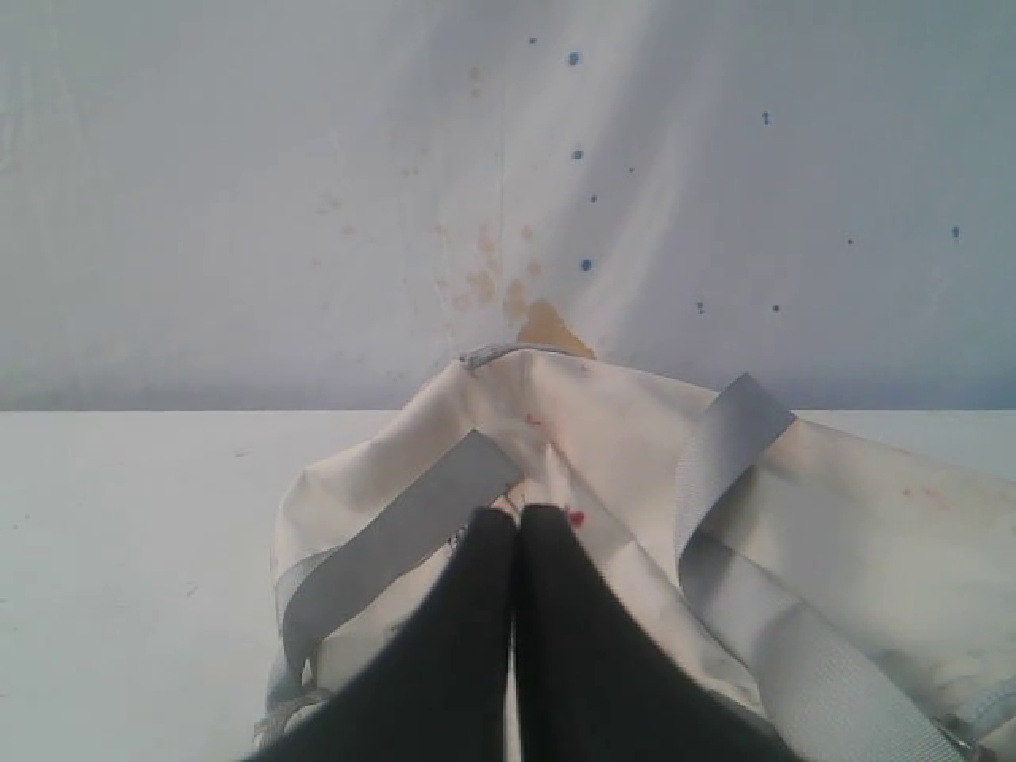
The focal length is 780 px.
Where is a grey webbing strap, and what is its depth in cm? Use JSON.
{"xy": [473, 472], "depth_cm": 45.8}
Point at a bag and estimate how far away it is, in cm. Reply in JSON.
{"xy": [837, 599], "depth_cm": 36.5}
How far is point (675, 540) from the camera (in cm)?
39.6
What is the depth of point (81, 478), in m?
0.668
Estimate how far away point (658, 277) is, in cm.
76.8
